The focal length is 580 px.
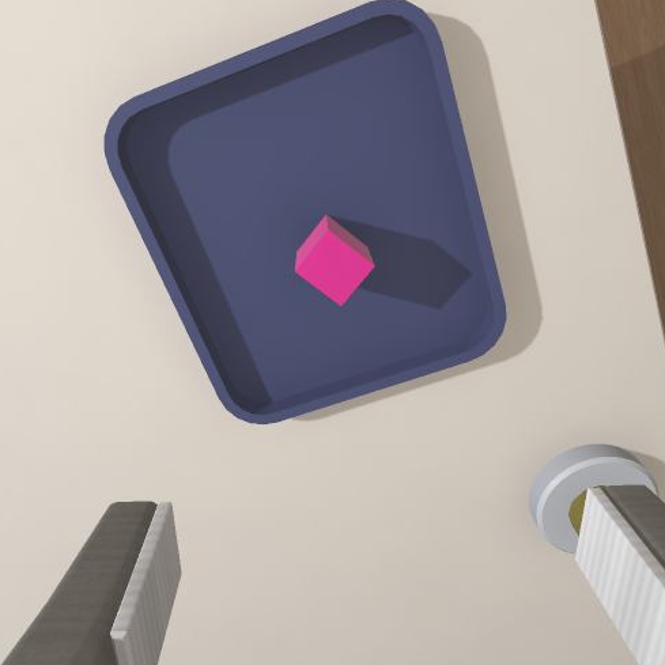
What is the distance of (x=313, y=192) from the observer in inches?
14.02

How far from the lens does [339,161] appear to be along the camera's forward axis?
35.0cm

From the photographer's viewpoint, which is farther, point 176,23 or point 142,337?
point 142,337

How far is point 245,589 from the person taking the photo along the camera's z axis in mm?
475

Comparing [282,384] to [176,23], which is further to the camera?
[282,384]

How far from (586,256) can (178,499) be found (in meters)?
0.34

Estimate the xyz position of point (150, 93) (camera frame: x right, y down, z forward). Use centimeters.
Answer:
(-9.9, -13.0, 31.6)

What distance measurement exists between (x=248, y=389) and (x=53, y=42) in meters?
0.24

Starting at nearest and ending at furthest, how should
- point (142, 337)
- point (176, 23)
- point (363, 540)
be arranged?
point (176, 23) → point (142, 337) → point (363, 540)

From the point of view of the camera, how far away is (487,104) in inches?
13.55

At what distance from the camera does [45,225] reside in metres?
0.36

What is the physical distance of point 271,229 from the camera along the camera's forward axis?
0.36 m

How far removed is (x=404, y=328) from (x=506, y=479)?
5.95 inches

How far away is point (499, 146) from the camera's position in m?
0.35

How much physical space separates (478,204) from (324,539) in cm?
28.1

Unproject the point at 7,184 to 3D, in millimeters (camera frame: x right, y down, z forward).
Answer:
(-198, -90, 351)

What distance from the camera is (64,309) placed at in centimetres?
38.1
